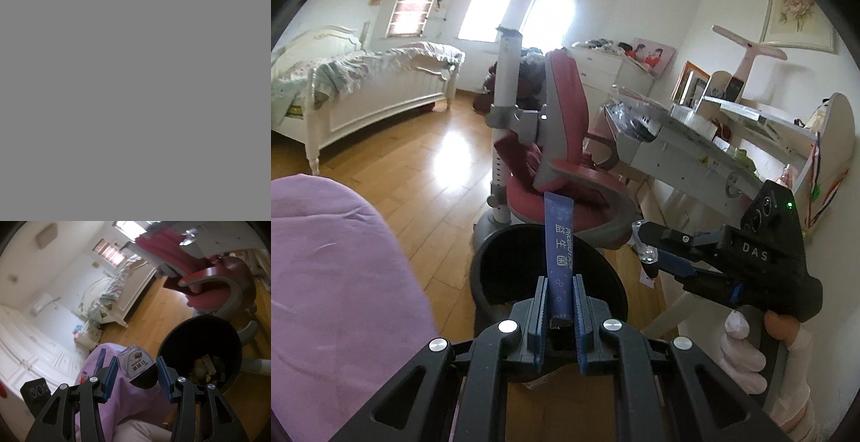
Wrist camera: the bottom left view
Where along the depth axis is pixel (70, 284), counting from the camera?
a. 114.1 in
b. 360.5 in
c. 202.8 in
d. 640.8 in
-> a
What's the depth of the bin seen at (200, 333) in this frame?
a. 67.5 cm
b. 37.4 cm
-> b
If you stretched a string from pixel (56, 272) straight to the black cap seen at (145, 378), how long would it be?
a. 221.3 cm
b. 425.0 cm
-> b
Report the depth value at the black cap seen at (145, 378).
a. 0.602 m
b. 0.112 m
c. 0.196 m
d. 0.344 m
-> b
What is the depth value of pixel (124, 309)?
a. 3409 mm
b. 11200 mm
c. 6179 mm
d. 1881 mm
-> d
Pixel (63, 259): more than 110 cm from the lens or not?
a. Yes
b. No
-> a
